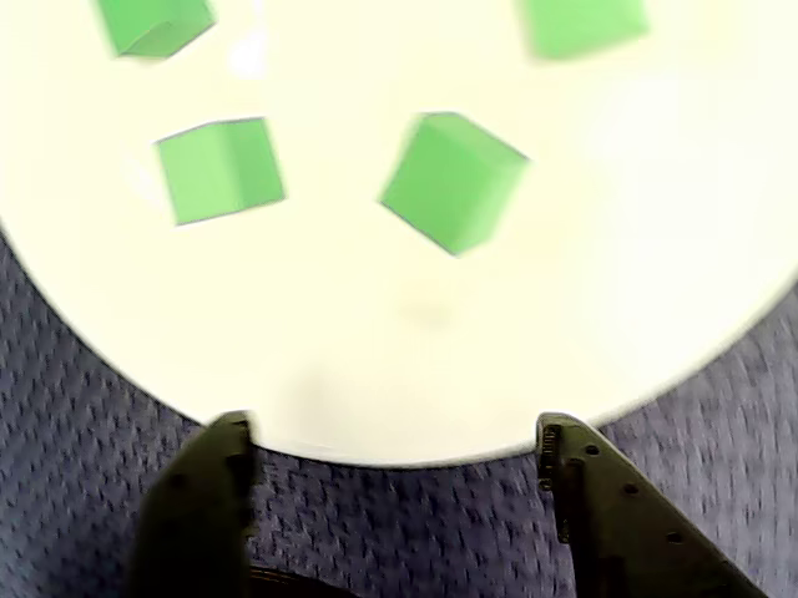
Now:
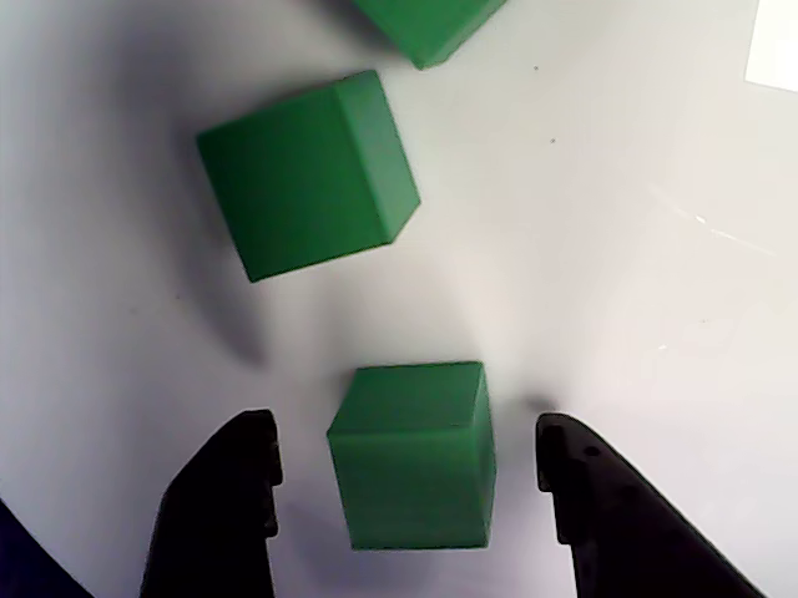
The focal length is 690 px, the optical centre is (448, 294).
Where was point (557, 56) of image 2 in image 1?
out of view
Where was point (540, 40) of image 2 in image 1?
out of view
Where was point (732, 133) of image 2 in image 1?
out of view
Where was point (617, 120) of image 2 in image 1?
out of view
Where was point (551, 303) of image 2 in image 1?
[358, 101]
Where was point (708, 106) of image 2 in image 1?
out of view
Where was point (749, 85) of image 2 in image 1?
out of view
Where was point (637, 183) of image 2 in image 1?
[394, 24]
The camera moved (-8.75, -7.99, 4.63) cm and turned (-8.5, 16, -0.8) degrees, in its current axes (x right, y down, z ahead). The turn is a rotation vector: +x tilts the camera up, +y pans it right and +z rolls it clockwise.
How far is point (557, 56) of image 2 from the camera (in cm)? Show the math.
Same point in image 1: out of view, so can't triangulate
Depth by eye ≈ 9.7 cm
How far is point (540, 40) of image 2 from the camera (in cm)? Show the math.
Same point in image 1: out of view, so can't triangulate
Depth by eye ≈ 9.6 cm
